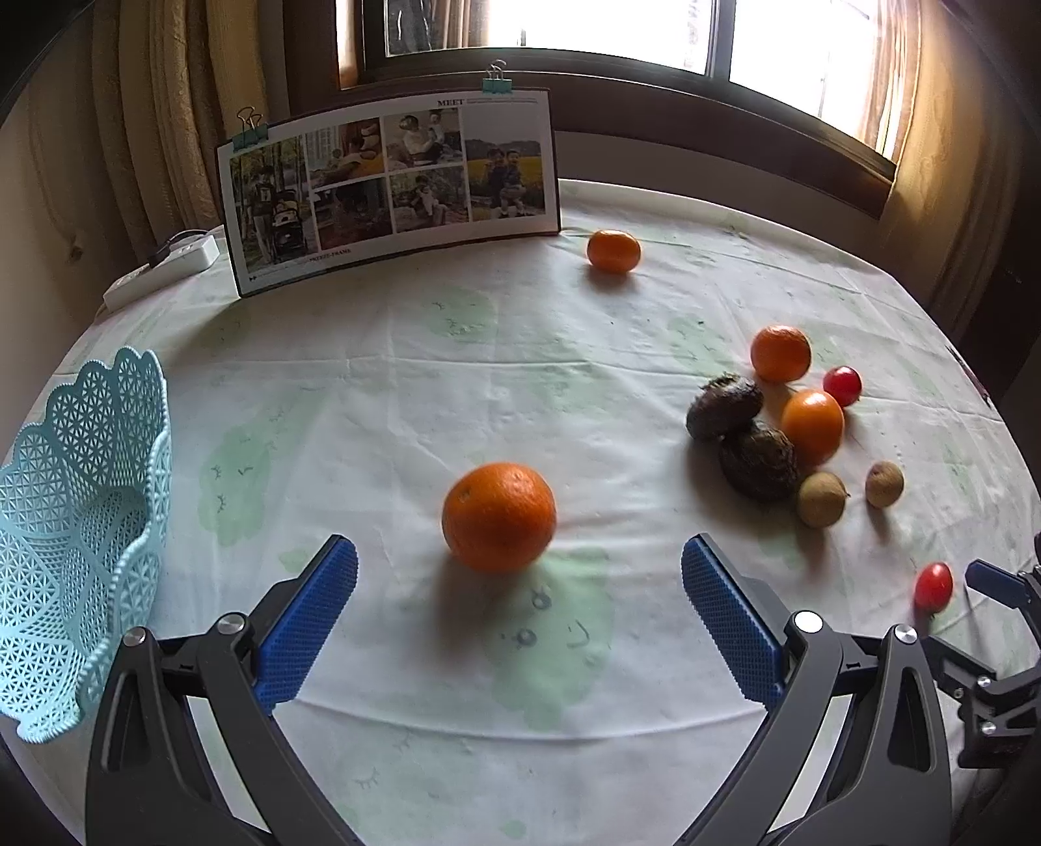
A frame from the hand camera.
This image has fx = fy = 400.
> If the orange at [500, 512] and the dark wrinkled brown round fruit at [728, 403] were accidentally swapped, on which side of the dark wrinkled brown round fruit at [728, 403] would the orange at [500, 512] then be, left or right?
right
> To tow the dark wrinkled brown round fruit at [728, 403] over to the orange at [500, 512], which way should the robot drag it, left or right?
left
